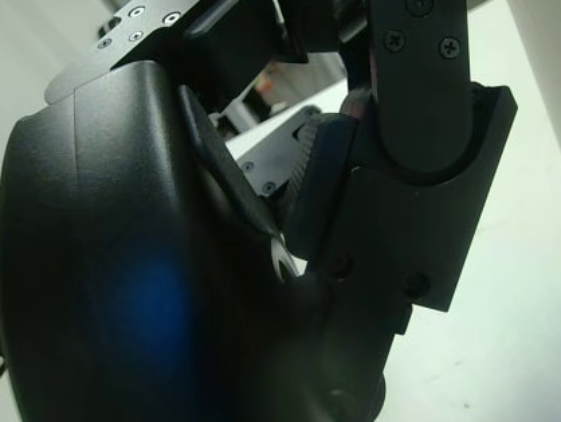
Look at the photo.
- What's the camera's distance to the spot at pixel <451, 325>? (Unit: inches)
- Approx. 7 inches.
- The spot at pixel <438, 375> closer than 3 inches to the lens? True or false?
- False.
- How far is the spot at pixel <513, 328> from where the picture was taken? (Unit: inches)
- Approx. 7 inches.
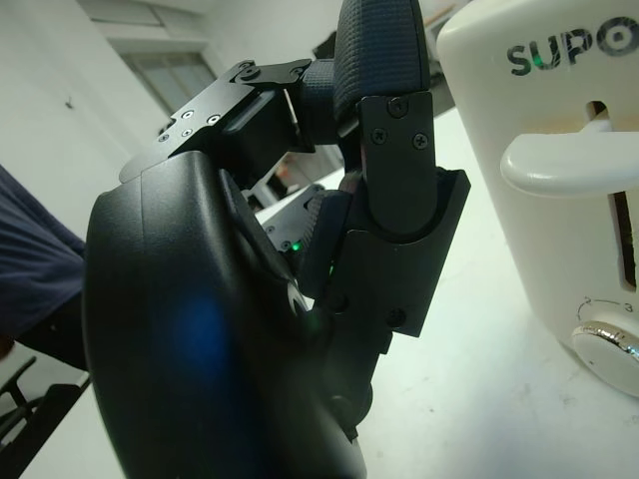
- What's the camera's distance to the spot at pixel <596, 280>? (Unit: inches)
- Approx. 4 inches.
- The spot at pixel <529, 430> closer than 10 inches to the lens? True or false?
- True.
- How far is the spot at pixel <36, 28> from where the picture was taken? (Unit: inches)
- Approx. 62 inches.
